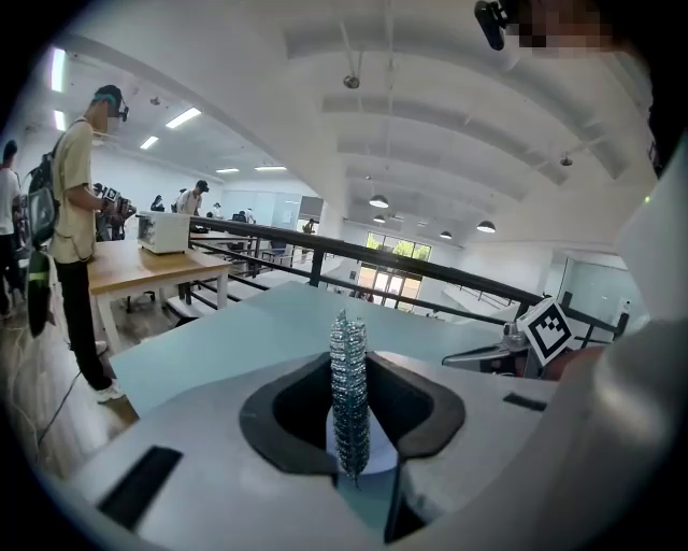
Who's farther from the camera here, point [248, 315] or the scrubber located at [349, 397]? Reply in plain English. I think point [248, 315].
Which one is less deep in the scene, point [419, 181] or point [275, 316]? Reply in plain English. Point [275, 316] is nearer.
In this picture, how far from the camera is point [383, 124]? Reply in plain English. It's 2.65 m away.
Out of point [267, 257] and point [448, 250], which one is the farther away? Reply in plain English. I'd go with point [448, 250].
How far away from the viewer does point [273, 167] sit? Reply in plain English. Estimated at 4.22 m.
